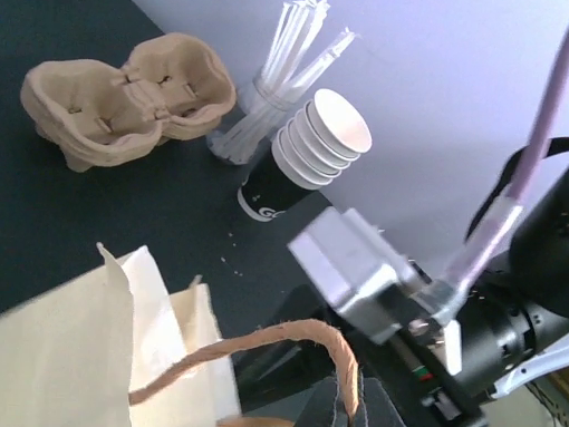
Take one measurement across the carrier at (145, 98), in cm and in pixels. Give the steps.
Actual size ≈ 21.5 cm
Opposite edges: (35, 124), (232, 79)
Apparent size = sqrt((232 - 35)^2 + (124 - 79)^2) = 202 px
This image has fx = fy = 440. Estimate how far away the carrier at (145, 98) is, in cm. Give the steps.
Depth = focal length * actual size / apparent size = 440 * 21.5 / 202 = 46.8 cm
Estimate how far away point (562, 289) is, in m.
0.186
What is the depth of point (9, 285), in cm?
34.3
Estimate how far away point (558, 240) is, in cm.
17.6
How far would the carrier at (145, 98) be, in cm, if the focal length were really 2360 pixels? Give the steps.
Depth = focal length * actual size / apparent size = 2360 * 21.5 / 202 = 251.2 cm
